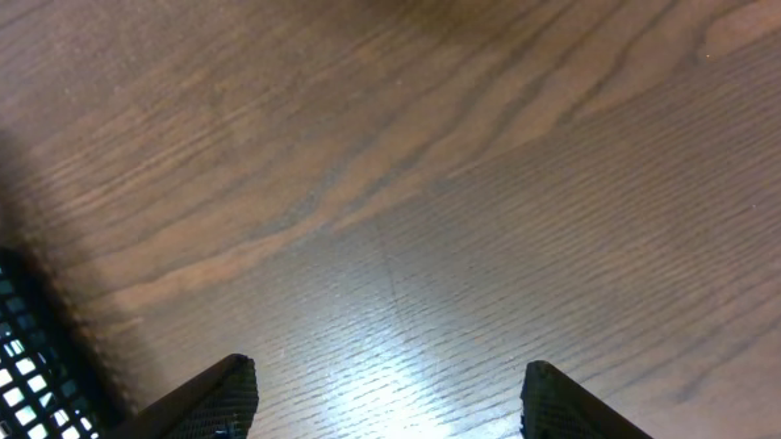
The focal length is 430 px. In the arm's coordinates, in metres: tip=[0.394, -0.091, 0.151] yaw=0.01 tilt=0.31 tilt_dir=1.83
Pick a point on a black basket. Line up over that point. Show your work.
Black basket: pixel (44, 409)
Where the gripper would land: (409, 258)
Error right in the image ≈ -0.209 m
Error up in the image ≈ -0.084 m
Image right, in the arm's axes = (cos(yaw), sin(yaw)) = (cos(0.01), sin(0.01)) = (1.000, 0.010)
Image up, in the arm's axes = (-sin(yaw), cos(yaw)) = (-0.010, 1.000)
Move = error right × image right + error up × image up = -0.209 × (1.000, 0.010) + (-0.084) × (-0.010, 1.000) = (-0.208, -0.086) m
Goal = tip + move = (0.394, -0.091) + (-0.208, -0.086) = (0.186, -0.177) m
Distance to move = √((-0.208)² + (-0.086)²) = 0.225 m
Lined up before the move (within 0.02 m)? 0.225 ≥ 0.02, so no
